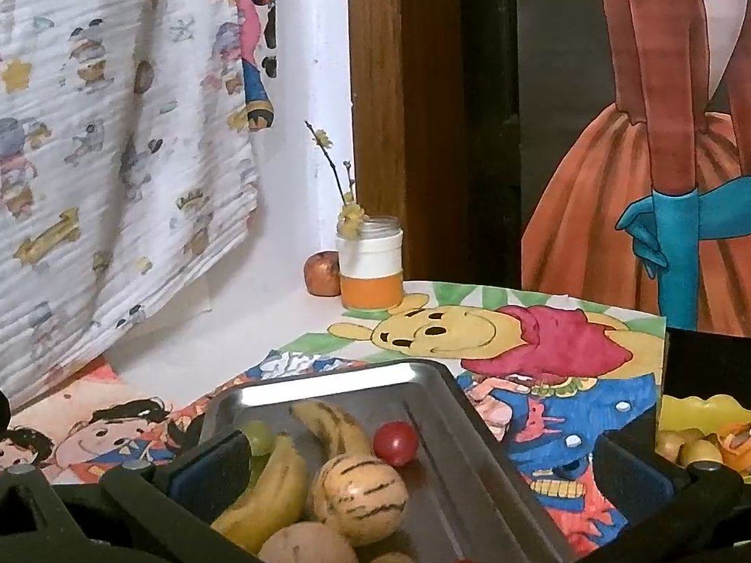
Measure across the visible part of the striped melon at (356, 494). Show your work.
True size: about 5.3 cm
Edge pixels: (321, 467), (399, 528)
Size in the image = sqrt((399 - 321)^2 + (528 - 467)^2) = 99 px
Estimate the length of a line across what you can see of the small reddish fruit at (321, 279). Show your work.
True size: about 5.9 cm
Edge pixels: (319, 252), (323, 296)
Size in the image = sqrt((323 - 319)^2 + (296 - 252)^2) = 44 px
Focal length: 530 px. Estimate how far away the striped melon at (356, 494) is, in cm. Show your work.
Depth = focal length * true size / size in the image = 530 * 5.3 / 99 = 28.4 cm
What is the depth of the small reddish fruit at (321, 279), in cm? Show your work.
Depth = focal length * true size / size in the image = 530 * 5.9 / 44 = 71.1 cm
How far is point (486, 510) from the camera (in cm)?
30.1
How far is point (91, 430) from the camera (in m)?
0.389
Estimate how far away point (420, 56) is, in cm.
69.6
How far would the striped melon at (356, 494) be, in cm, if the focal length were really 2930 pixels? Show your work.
Depth = focal length * true size / size in the image = 2930 * 5.3 / 99 = 156.9 cm
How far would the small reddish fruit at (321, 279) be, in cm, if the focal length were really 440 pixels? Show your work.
Depth = focal length * true size / size in the image = 440 * 5.9 / 44 = 59.0 cm
